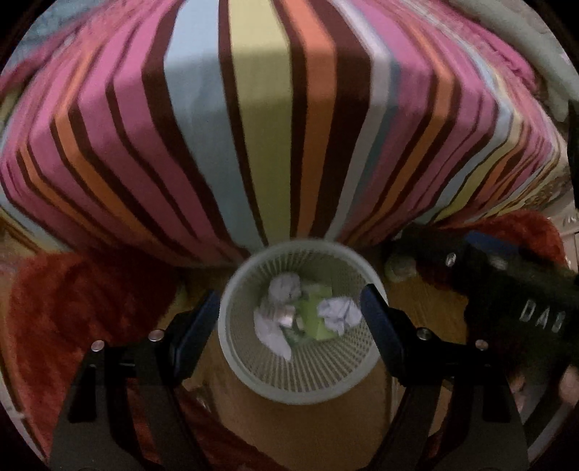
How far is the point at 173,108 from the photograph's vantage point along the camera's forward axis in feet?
0.319

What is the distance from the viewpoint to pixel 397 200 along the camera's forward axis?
229 millimetres

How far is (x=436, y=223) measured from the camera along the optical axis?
0.340 m

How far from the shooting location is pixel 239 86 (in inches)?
3.83

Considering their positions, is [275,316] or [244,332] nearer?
[244,332]

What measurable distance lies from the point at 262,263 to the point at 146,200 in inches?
7.45

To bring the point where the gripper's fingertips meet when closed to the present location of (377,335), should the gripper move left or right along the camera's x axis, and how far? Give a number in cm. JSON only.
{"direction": "right", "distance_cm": 4.1}

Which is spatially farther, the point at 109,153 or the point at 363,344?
the point at 363,344

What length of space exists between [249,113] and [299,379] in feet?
1.190

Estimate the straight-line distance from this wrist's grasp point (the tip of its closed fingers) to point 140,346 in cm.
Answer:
8.8

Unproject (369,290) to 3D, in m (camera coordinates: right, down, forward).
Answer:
(0.041, 0.028, 0.105)

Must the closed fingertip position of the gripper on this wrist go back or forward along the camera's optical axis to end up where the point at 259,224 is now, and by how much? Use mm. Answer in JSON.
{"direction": "forward", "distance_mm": 98}

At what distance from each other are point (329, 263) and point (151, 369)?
33.1 centimetres

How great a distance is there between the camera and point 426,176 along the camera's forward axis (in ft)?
0.631

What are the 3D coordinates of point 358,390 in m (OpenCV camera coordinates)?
(0.180, 0.404, 0.459)

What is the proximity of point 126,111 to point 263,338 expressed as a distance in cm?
40.4

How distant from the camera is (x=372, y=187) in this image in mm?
198

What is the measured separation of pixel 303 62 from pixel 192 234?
196 millimetres

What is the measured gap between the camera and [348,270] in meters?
0.344

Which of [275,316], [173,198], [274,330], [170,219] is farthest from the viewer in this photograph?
[275,316]

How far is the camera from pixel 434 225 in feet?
1.155

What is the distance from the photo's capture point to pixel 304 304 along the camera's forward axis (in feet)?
1.465

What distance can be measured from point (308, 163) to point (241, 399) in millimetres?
556

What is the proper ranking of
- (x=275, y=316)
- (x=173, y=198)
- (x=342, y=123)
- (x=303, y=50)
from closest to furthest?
(x=303, y=50) < (x=342, y=123) < (x=173, y=198) < (x=275, y=316)

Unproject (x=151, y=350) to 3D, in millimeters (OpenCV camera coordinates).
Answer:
(-50, 42, 61)

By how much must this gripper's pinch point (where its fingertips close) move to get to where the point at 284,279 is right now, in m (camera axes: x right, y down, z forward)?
(-0.008, 0.051, 0.301)

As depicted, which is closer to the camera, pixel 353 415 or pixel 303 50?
pixel 303 50
